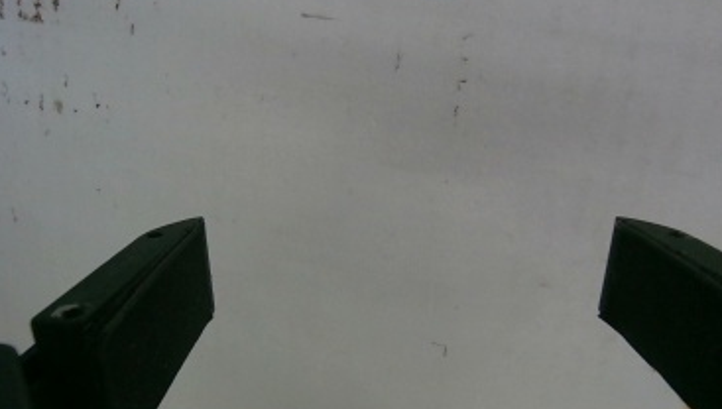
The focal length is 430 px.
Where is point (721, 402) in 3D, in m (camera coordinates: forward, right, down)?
(0.065, 0.056, 0.031)

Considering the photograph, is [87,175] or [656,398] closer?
[656,398]

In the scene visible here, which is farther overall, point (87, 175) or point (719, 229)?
point (87, 175)

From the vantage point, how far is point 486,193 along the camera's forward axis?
0.179 m

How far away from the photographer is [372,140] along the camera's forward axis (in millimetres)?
185

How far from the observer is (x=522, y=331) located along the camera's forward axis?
0.608 ft

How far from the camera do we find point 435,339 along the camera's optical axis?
19.4 centimetres

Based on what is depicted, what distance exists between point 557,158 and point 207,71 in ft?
0.515

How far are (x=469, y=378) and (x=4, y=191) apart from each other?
25.9 centimetres

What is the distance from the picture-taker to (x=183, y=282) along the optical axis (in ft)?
0.278

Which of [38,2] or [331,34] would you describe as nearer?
[331,34]

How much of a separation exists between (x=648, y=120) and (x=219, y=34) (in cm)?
18.1

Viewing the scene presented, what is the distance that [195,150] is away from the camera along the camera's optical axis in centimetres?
20.3

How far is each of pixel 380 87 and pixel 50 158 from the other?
0.575 ft

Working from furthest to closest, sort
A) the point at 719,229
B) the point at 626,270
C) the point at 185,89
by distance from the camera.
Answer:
the point at 185,89 > the point at 719,229 > the point at 626,270

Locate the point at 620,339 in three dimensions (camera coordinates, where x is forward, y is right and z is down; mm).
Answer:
(177, 110, 57)

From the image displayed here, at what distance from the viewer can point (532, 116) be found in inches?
6.73

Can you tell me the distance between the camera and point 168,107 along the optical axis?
203 mm

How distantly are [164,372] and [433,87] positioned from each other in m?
0.143

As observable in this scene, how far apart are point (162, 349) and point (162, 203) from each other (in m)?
0.152

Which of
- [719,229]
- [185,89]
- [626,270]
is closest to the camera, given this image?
[626,270]

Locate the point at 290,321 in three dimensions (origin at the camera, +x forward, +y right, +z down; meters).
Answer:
(0.208, -0.034, 0.057)

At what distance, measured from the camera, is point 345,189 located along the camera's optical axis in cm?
19.2
